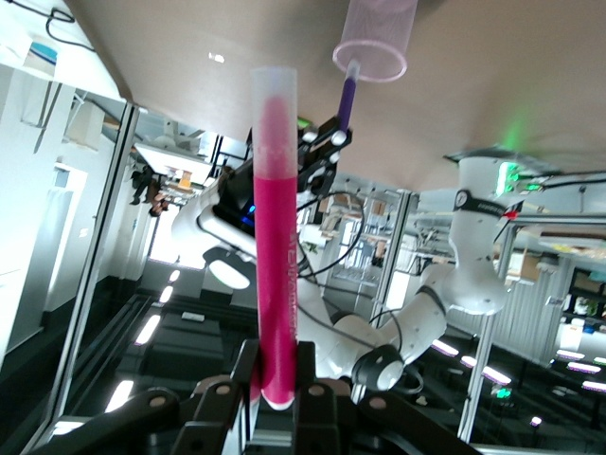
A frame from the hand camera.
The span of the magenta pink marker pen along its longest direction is 13cm.
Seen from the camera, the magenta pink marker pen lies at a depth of 12cm.
